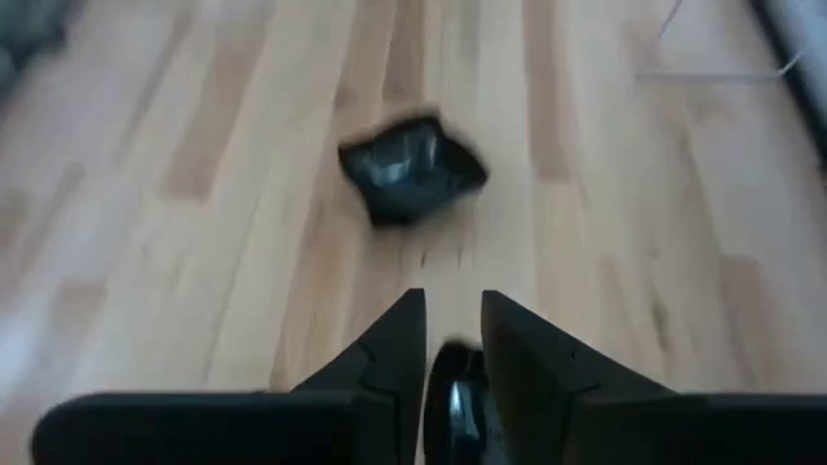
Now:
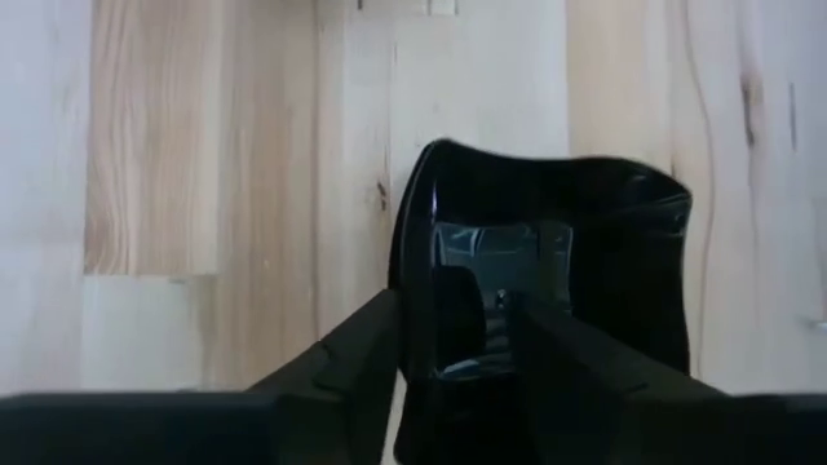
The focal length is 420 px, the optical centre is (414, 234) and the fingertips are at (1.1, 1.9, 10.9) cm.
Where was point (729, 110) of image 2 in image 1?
[645, 323]
